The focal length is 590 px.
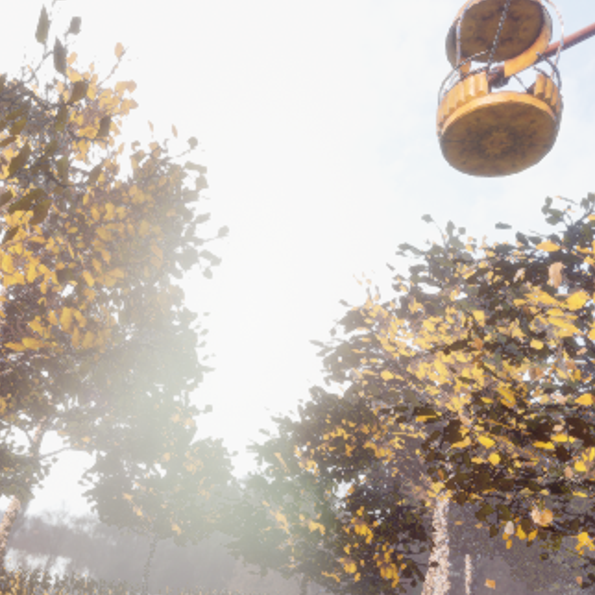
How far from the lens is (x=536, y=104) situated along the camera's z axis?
8.57m

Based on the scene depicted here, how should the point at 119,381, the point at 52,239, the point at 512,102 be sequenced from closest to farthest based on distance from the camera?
the point at 512,102 → the point at 52,239 → the point at 119,381

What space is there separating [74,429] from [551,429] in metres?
39.0

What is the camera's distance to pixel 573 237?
1995cm

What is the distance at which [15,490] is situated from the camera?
33219mm

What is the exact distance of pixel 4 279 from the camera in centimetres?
2430

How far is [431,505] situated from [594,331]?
154 feet

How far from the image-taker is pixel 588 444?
16197 millimetres

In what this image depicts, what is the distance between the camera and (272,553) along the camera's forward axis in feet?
70.4

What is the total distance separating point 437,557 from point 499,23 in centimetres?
5204

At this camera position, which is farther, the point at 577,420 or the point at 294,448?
the point at 294,448

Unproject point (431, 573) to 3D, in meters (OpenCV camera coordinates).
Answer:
(12.42, 26.40, 56.21)

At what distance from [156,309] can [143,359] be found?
6.49 metres

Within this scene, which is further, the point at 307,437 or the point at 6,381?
the point at 6,381

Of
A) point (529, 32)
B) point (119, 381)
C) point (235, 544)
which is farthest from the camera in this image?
point (119, 381)

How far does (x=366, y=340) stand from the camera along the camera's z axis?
184 ft

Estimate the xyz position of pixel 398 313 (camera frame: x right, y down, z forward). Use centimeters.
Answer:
(1140, 212, 7059)

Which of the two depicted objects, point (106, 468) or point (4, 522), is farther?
point (4, 522)

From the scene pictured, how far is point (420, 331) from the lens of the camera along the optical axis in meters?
58.1

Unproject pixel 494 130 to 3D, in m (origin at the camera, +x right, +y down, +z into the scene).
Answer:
(2.80, -2.39, 8.99)

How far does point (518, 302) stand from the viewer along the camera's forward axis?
828 inches

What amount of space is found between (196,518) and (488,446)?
17964 mm

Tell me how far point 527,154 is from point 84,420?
46360 mm
